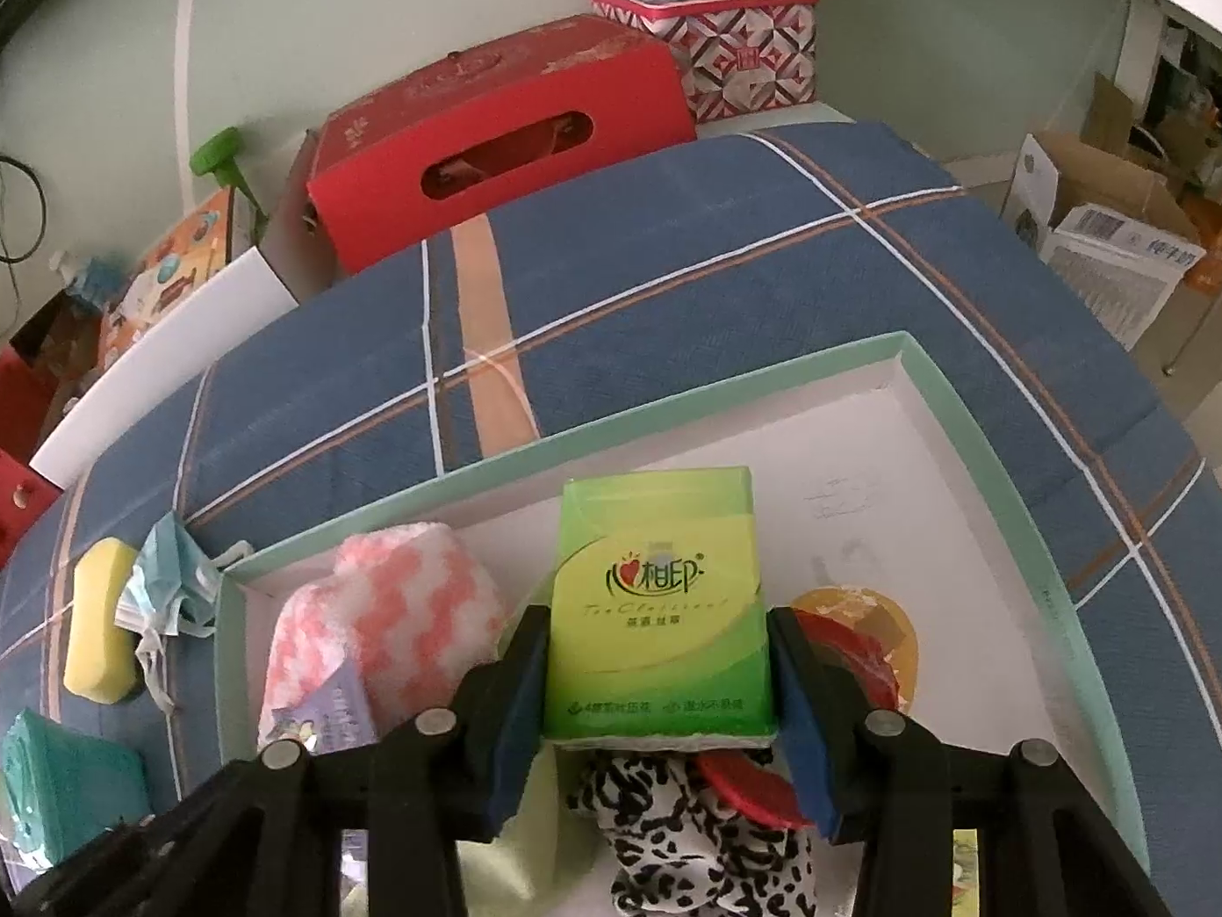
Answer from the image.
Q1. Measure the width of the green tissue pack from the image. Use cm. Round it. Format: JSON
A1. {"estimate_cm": 4}

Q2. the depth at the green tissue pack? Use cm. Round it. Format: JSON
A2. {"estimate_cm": 10}

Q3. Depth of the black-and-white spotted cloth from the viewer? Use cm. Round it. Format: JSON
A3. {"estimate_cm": 10}

